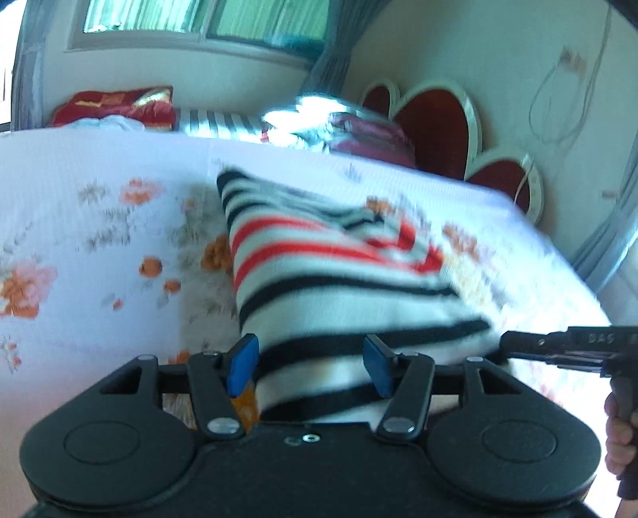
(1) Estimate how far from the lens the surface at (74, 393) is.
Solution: The depth is 13.1 cm.
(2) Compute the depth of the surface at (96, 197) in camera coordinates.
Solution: 27.0 cm, roughly.
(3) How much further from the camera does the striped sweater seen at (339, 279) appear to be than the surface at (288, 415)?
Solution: 6.5 cm, approximately.
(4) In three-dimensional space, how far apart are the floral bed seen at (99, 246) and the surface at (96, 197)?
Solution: 9.7 cm or so.
